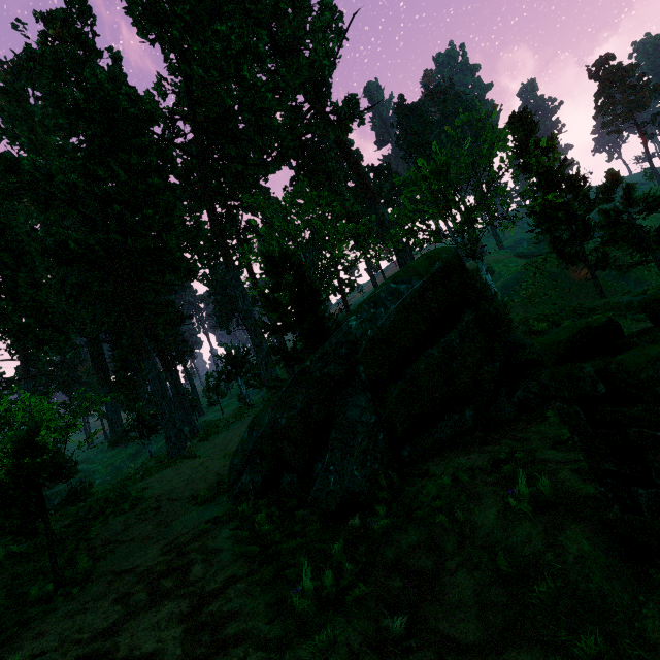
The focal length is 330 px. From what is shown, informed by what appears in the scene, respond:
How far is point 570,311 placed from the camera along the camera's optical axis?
1412cm

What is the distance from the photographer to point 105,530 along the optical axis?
10.2 meters

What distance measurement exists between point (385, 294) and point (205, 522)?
264 inches

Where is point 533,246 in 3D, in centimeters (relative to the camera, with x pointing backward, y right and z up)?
(-5031, 3105, 1266)

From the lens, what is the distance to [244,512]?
23.5ft

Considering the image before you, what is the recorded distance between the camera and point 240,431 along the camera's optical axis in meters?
19.0

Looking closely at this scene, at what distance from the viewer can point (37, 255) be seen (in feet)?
66.8

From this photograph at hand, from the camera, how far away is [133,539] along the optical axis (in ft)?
29.3

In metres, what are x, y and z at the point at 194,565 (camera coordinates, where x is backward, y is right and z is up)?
(-5.94, -2.44, -4.24)

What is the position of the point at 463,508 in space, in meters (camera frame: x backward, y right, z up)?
(-5.03, 2.04, -2.73)

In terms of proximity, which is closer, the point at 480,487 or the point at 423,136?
the point at 480,487

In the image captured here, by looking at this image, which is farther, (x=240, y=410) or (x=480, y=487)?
(x=240, y=410)

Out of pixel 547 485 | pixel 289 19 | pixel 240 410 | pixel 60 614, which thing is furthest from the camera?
pixel 240 410

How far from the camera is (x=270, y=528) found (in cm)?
611

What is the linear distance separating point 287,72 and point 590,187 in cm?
2611

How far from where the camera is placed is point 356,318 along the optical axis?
7738mm

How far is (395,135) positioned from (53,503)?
6607 centimetres

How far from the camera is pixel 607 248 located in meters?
22.0

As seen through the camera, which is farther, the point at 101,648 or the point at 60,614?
the point at 60,614

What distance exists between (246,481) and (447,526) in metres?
5.30

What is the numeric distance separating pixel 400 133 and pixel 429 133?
205 inches

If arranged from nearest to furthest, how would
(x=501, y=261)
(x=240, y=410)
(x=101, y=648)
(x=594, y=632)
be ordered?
(x=594, y=632)
(x=101, y=648)
(x=240, y=410)
(x=501, y=261)

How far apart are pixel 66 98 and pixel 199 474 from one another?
1012 inches
